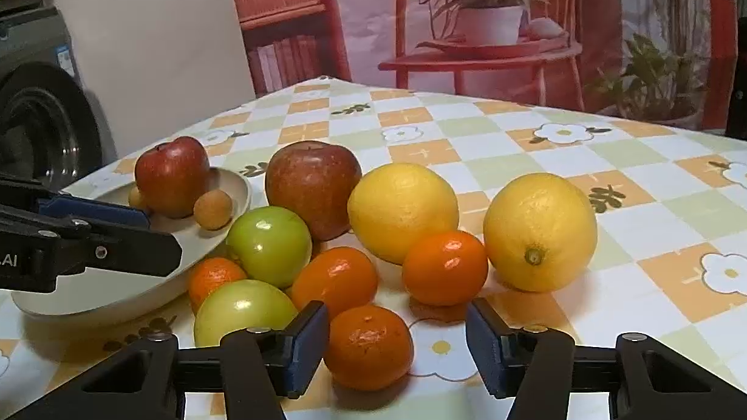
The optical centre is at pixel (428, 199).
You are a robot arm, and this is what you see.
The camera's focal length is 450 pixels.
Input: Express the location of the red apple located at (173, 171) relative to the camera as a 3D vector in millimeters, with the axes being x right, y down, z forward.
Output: (-163, -22, 303)
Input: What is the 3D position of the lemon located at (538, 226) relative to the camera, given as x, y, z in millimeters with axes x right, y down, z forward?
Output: (61, 11, 189)
